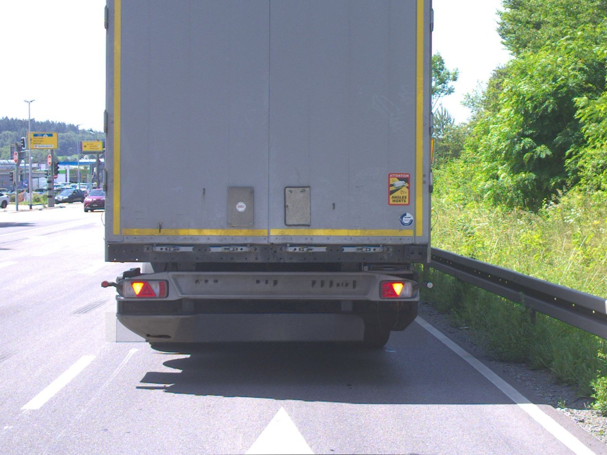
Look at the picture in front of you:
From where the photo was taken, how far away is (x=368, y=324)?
402 inches

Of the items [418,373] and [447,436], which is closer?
[447,436]

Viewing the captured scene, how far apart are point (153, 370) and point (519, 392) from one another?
293cm

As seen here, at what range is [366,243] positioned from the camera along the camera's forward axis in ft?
33.7

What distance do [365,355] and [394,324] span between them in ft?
8.14

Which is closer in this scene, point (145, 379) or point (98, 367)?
point (145, 379)

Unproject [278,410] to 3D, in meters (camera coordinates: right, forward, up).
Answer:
(-0.18, 9.53, -1.34)

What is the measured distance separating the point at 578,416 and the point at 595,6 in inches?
1267

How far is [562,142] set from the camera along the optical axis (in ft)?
102

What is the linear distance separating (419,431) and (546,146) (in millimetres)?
22955

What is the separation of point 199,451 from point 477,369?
4353 mm

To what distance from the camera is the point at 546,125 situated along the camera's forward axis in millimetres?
30991

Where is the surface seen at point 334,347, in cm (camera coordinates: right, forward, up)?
(31, 1307, -120)

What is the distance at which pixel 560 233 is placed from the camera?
956 inches

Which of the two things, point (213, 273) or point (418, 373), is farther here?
point (213, 273)

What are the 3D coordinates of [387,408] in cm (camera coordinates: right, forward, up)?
(63, 970, -134)

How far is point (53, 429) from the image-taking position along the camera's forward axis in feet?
28.5

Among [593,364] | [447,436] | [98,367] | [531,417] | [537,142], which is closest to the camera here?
[447,436]

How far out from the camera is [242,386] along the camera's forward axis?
10.4 m

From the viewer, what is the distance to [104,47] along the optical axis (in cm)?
988

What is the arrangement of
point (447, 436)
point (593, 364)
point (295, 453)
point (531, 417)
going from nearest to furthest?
1. point (295, 453)
2. point (447, 436)
3. point (531, 417)
4. point (593, 364)

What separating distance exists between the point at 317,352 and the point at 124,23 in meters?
4.25

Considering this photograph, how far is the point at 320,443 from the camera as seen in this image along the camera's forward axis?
8.15 m
